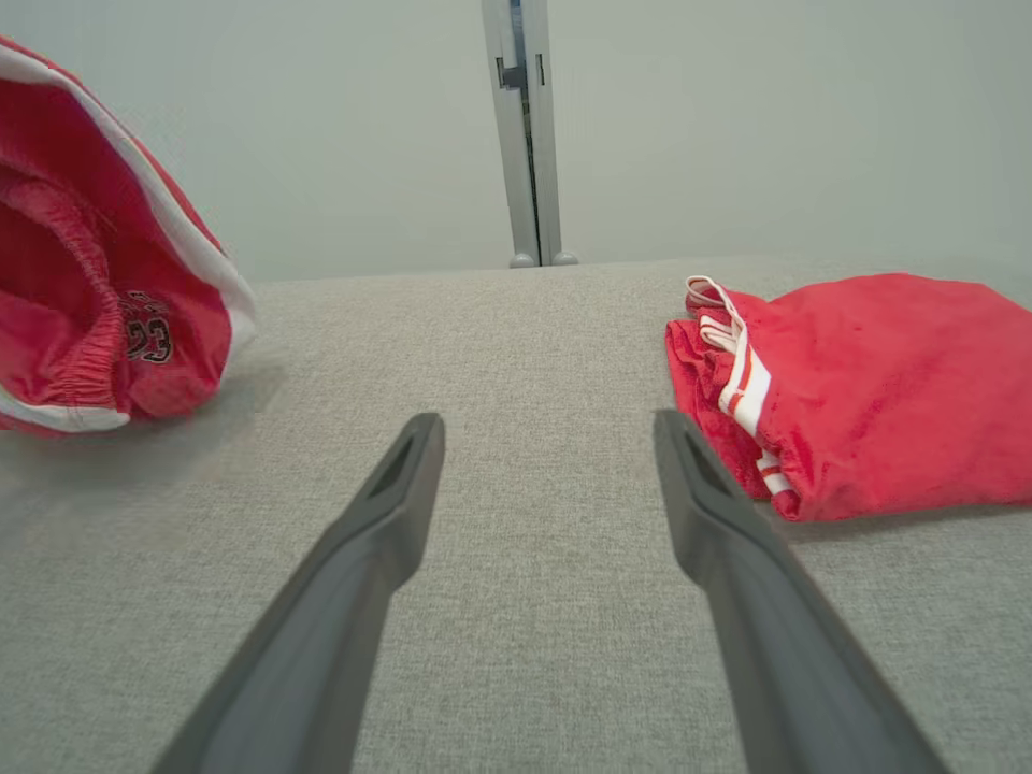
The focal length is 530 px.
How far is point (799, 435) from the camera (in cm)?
21.0
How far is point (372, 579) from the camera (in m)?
0.073
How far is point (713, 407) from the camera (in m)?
0.263
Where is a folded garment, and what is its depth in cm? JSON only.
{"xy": [916, 387], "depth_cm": 23.8}
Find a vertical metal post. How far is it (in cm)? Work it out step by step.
Pixel: (525, 129)
Edge pixels: (498, 135), (553, 129)
Size in pixels = √((553 - 498)² + (135 - 129)²) = 55 px
True size ≈ 7.8 cm
Distance = focal length × true size / size in pixels = 530 × 7.8 / 55 = 75.2 cm
